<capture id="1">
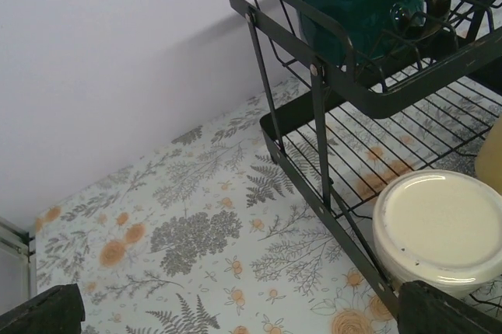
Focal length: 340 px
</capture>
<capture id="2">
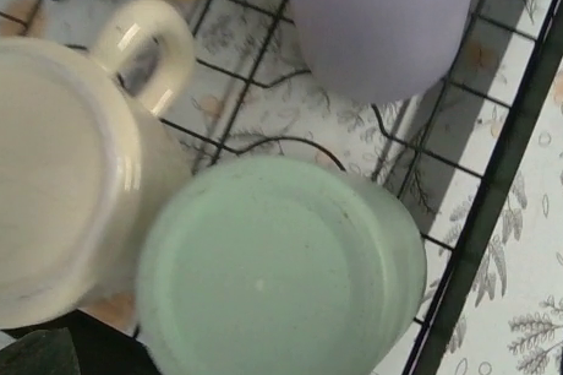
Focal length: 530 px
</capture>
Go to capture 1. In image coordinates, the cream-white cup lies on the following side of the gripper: right.
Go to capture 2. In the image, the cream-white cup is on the left.
